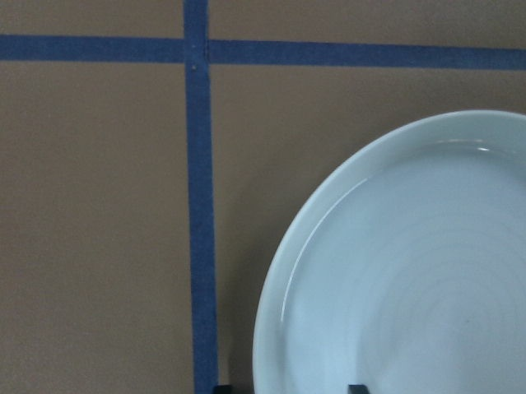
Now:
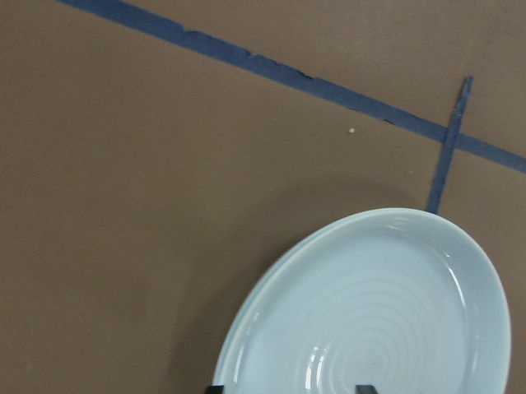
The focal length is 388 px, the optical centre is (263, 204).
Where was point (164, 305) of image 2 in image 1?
out of view
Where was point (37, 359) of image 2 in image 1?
out of view
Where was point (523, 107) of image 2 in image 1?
out of view
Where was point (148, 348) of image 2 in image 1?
out of view
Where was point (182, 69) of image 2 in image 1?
out of view
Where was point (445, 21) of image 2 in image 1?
out of view
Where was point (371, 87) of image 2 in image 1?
out of view
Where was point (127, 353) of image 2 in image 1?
out of view
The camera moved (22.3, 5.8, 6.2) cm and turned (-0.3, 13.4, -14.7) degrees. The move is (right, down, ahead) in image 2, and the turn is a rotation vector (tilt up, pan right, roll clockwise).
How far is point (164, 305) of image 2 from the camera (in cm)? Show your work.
Same point in image 1: out of view, so can't triangulate
Estimated depth ≈ 19.1 cm
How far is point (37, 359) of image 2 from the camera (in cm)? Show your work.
Same point in image 1: out of view, so can't triangulate
Estimated depth ≈ 17.3 cm
